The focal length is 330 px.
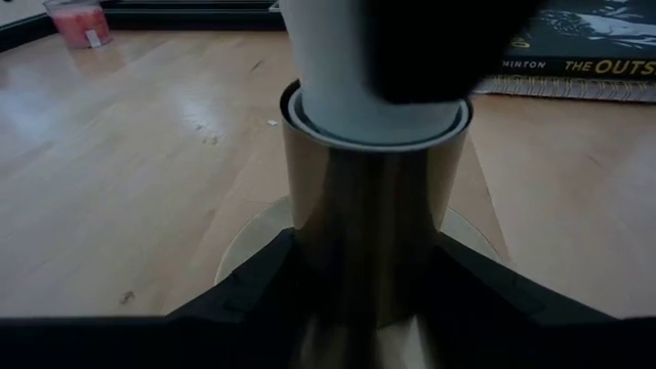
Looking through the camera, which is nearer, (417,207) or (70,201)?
(417,207)

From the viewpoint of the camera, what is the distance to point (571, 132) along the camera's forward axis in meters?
0.21

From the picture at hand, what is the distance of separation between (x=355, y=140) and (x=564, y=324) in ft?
0.15

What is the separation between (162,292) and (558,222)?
0.562ft

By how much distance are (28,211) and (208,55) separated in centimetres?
21.4

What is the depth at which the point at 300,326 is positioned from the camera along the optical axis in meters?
0.10

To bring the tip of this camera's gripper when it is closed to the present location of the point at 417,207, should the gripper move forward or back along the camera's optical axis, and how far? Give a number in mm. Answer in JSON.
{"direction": "back", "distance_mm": 41}

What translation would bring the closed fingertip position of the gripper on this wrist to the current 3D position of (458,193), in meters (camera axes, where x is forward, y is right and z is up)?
(0.059, 0.055, 0.016)

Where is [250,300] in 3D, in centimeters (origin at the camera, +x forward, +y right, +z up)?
(6.2, -1.5, -2.1)

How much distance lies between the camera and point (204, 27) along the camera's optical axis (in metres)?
0.38

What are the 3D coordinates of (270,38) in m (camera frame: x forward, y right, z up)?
(0.352, -0.064, 0.158)

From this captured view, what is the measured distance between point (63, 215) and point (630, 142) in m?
0.31

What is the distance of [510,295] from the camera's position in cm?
6.5

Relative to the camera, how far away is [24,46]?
35.8cm

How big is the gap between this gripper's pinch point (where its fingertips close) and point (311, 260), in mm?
29

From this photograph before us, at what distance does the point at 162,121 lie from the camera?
22.6cm

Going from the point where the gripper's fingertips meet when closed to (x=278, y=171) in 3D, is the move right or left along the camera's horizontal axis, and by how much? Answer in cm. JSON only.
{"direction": "left", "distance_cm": 3.8}

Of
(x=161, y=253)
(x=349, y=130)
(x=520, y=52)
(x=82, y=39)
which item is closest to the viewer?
(x=349, y=130)

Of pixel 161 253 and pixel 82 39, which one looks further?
pixel 82 39

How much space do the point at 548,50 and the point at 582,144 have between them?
8.4cm

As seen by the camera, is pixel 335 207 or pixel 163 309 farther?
pixel 163 309

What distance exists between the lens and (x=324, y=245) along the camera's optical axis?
77 mm

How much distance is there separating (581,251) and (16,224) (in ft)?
0.82

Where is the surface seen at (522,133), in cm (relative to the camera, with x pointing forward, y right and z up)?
(20.8, 12.1, 3.3)

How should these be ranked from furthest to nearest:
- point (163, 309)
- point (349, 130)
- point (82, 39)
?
1. point (82, 39)
2. point (163, 309)
3. point (349, 130)

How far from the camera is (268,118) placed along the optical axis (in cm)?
22.4

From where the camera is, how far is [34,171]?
18.4 cm
